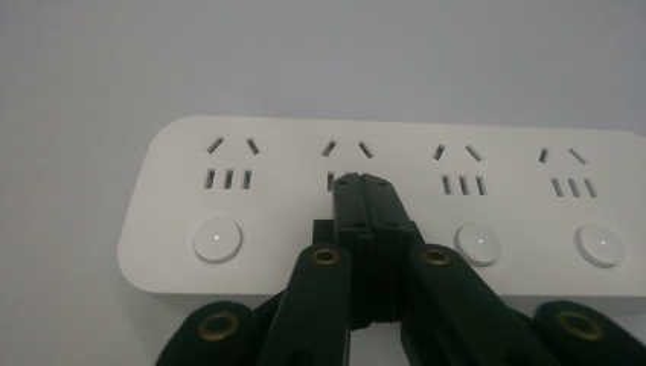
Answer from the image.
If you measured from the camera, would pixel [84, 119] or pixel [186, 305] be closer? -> Pixel [186, 305]
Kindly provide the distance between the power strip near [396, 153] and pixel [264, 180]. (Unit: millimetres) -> 51 millimeters
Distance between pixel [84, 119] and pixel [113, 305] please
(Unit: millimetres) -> 96 millimeters
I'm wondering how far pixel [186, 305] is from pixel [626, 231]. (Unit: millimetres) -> 153 millimeters
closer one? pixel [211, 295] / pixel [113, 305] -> Pixel [211, 295]
